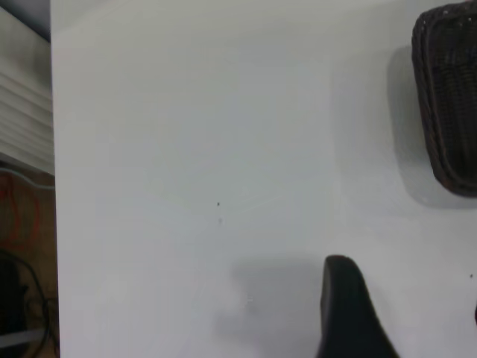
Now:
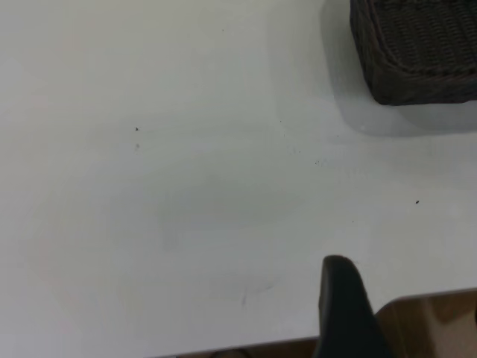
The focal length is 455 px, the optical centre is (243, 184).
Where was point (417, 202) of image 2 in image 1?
[471, 276]
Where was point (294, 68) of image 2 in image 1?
[359, 135]
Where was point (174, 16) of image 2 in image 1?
[244, 80]
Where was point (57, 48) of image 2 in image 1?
[145, 121]
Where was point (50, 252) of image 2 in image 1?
[159, 314]
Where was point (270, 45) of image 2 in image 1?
[336, 110]
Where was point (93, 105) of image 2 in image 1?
[180, 179]
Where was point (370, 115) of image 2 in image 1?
[432, 185]
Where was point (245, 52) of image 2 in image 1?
[312, 118]
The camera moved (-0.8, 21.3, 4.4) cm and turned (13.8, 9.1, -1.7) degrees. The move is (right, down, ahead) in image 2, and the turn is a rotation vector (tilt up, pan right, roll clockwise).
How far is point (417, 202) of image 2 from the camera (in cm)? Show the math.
Same point in image 1: (471, 276)
Lens distortion: small
With the camera's turn undone = (471, 276) rotated by (-13.8, -9.1, 1.7) degrees = (396, 394)
Shift in y = 394 - 202 = 192 px
Pixels from centre = 394 - 184 = 210 px
Depth = (focal length · move down - pixels from centre · move ahead) / shift = (455 · 21.3 - 210 · 4.4) / 192 = (9691.5 - 924) / 192 = 8767.5 / 192 = 45.7 cm
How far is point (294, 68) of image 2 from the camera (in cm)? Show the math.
Same point in image 1: (359, 135)
Lens distortion: small
With the camera's turn undone = (359, 135) rotated by (-13.8, -9.1, 1.7) degrees = (284, 248)
Shift in y = 248 - 68 = 180 px
Pixels from centre = 248 - 184 = 64 px
Depth = (focal length · move down - pixels from centre · move ahead) / shift = (455 · 21.3 - 64 · 4.4) / 180 = (9691.5 - 281.6) / 180 = 9409.9 / 180 = 52.3 cm
